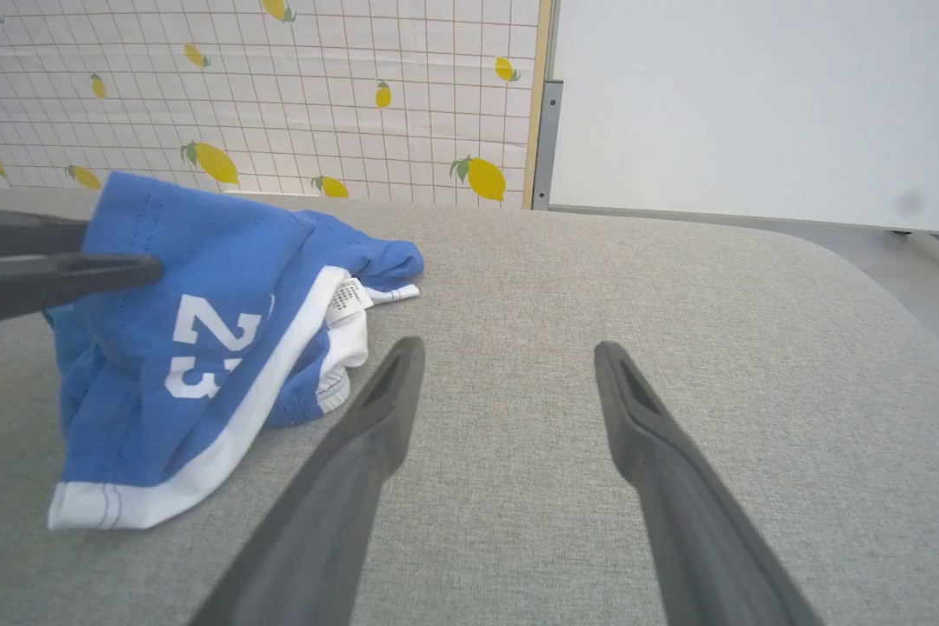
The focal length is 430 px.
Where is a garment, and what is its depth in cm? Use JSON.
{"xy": [204, 357], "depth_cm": 17.8}
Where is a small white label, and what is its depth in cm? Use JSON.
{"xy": [351, 301], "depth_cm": 24.0}
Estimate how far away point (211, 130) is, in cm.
87.7
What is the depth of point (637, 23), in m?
0.881
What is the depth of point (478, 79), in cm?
79.9
